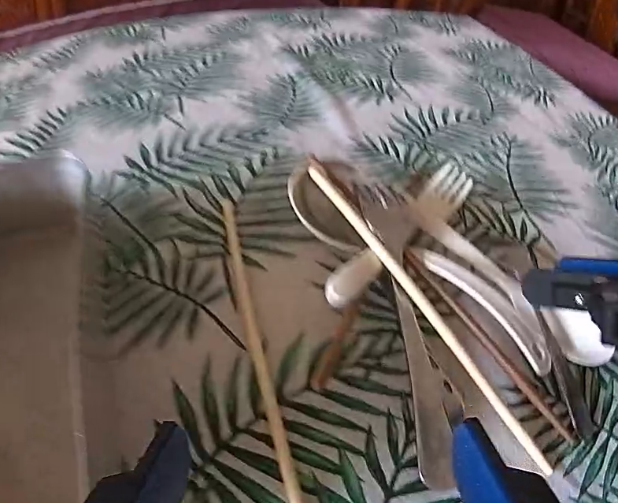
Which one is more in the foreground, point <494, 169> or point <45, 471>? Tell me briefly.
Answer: I'd say point <45, 471>.
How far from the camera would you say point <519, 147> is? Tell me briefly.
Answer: The camera is 0.383m from point <519, 147>.
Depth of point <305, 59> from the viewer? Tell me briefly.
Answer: Roughly 0.476m.
